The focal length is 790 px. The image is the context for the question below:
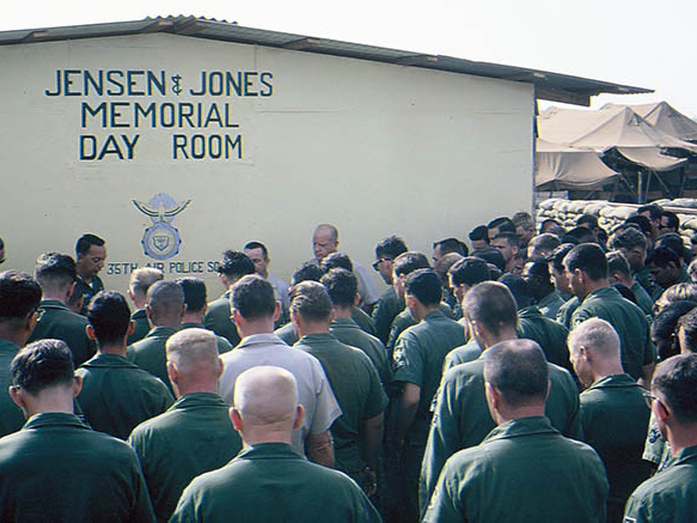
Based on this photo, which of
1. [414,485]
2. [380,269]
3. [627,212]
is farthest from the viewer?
[627,212]

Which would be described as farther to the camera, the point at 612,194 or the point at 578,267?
the point at 612,194

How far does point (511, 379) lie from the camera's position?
11.0ft

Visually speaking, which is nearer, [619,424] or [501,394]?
[501,394]

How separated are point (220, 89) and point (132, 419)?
18.8 ft

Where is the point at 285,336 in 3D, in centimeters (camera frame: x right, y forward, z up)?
(-45, 563, -53)

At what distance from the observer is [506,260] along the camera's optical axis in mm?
8368

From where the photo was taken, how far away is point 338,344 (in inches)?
192

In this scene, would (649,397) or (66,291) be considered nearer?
(649,397)

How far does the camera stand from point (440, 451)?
4.02 m

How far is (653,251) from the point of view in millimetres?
7707

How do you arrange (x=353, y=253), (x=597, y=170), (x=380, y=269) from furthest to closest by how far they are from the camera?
(x=597, y=170)
(x=353, y=253)
(x=380, y=269)

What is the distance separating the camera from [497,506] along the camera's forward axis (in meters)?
3.13

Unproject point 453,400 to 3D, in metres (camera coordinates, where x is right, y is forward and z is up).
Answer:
(0.55, 4.15, -0.72)

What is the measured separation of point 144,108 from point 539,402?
6858 mm

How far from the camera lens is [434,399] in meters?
5.00

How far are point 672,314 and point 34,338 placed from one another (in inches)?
165

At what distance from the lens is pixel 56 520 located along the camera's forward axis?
10.5ft

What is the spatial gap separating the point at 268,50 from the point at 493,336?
594cm

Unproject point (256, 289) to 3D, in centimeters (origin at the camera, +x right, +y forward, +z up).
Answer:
(-55, 476, -17)

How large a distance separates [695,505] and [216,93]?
740 cm

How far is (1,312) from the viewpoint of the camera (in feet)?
14.5

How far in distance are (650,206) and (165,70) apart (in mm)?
6720
